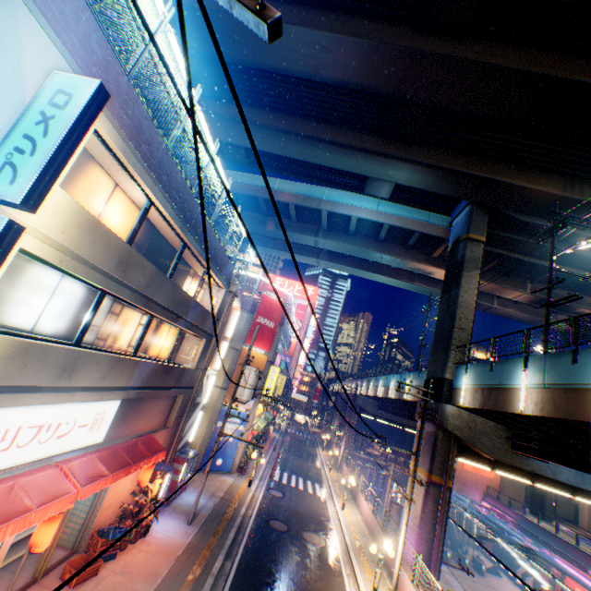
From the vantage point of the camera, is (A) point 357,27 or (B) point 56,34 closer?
(B) point 56,34

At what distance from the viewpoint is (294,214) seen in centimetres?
3212

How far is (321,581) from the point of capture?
13344 millimetres

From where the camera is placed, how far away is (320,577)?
1359 cm

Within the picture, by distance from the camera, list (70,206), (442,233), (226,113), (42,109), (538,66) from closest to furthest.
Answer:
(42,109) → (70,206) → (538,66) → (226,113) → (442,233)

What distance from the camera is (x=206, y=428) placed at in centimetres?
2116

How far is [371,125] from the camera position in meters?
20.8

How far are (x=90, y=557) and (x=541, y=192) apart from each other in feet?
98.1

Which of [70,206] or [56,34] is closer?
[56,34]

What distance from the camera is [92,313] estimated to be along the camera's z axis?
7.89 metres

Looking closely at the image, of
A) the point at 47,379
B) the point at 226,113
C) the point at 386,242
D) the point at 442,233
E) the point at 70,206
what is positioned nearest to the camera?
the point at 70,206

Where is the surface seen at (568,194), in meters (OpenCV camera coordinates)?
(18.11, -6.71, 19.61)

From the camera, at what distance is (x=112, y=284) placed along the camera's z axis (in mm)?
8016

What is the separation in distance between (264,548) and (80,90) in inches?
732

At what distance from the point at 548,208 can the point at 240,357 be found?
24.8 meters

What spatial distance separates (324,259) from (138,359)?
2969 cm

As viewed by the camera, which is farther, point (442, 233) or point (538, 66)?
point (442, 233)

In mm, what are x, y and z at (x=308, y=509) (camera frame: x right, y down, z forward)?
(946, 15102, 20875)

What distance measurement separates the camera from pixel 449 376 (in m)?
19.5

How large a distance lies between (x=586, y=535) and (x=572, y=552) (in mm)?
25475

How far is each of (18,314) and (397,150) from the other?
73.2 ft

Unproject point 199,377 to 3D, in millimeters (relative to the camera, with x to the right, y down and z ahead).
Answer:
(-5245, 4442, 16062)

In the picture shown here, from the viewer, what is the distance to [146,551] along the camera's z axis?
37.2ft
